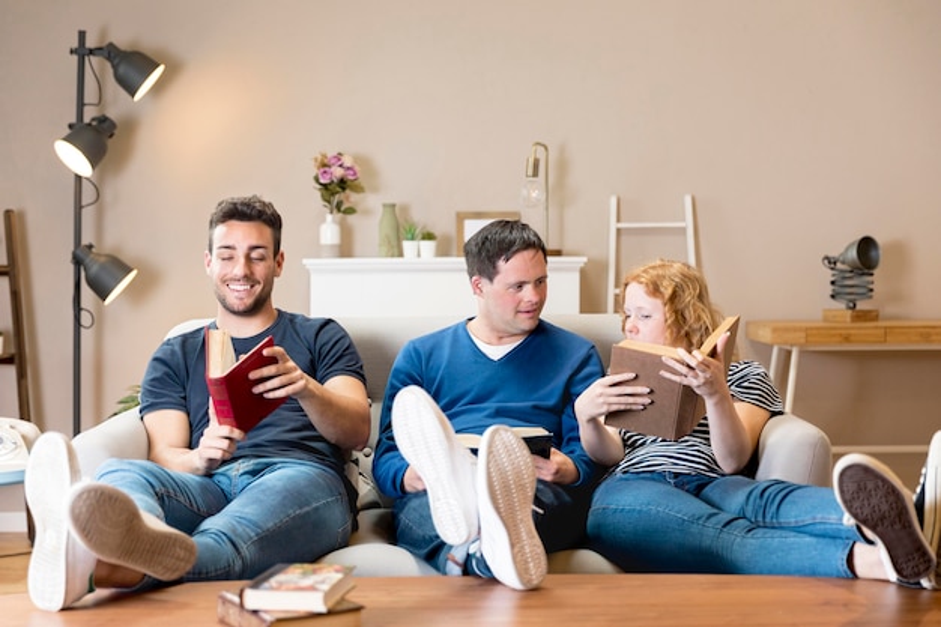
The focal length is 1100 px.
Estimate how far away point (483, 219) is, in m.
4.637
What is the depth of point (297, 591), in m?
1.627
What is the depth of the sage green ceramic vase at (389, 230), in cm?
453.1
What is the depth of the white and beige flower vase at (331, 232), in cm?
452.7
